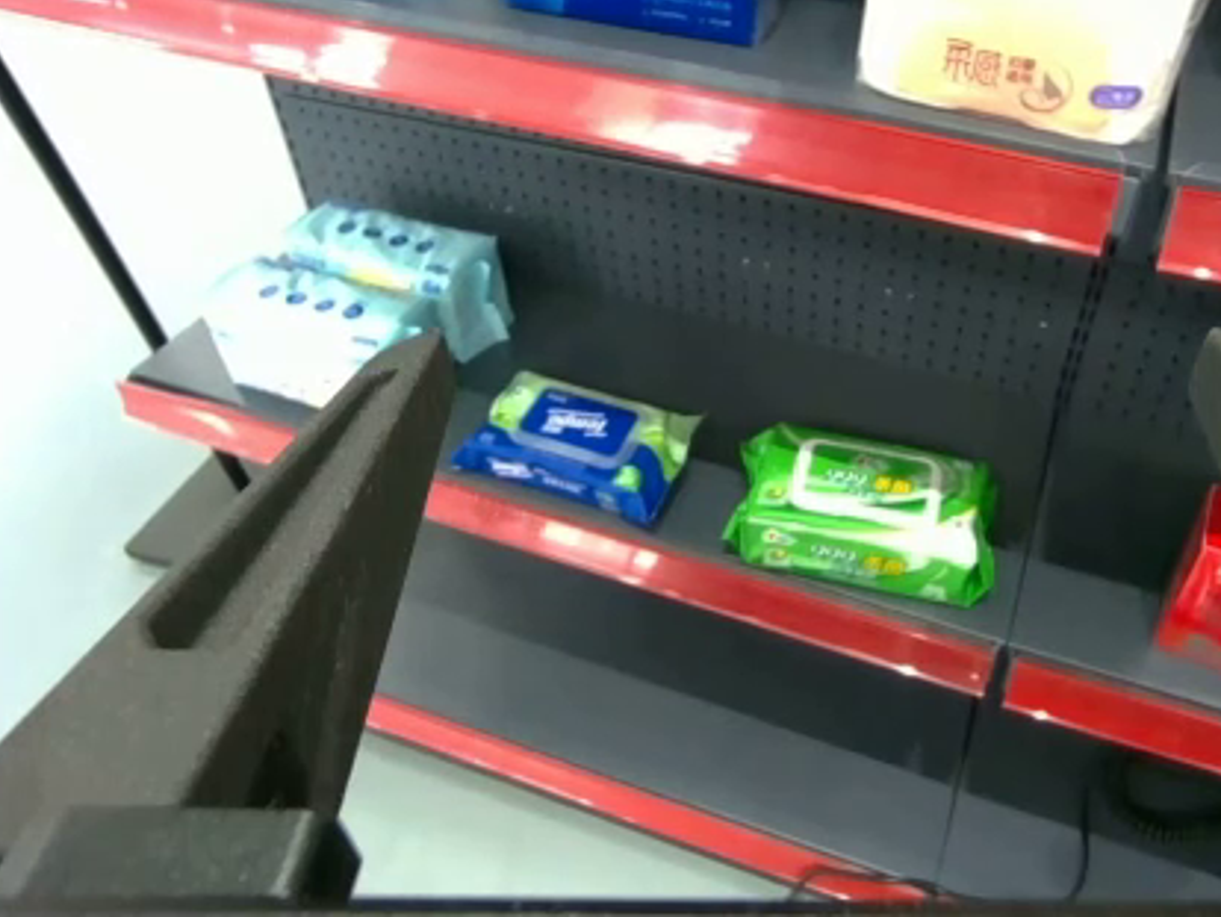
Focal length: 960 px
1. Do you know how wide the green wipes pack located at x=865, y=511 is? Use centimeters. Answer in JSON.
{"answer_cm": 10.8}
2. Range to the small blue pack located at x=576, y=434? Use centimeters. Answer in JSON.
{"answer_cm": 76.6}
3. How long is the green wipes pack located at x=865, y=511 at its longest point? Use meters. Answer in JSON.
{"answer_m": 0.177}
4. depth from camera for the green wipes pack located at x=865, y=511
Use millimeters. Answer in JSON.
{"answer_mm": 694}
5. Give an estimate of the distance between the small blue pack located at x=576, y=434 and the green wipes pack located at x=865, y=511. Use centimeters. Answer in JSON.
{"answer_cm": 23.9}
